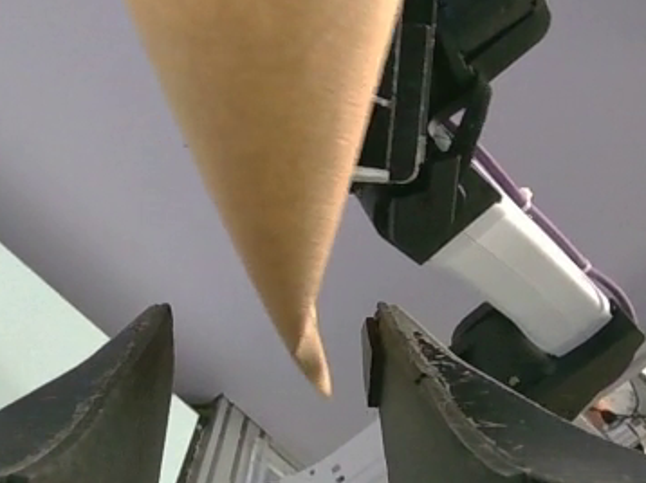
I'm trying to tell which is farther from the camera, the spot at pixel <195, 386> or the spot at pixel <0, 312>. The spot at pixel <195, 386> is the farther one.
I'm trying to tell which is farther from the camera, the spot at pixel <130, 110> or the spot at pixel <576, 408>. The spot at pixel <130, 110> is the farther one.
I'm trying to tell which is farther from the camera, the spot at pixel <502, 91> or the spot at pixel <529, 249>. The spot at pixel <502, 91> is the farther one.
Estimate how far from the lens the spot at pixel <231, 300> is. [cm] About 90 centimeters.
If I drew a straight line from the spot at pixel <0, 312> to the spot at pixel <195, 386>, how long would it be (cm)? The distance is about 30 centimeters.
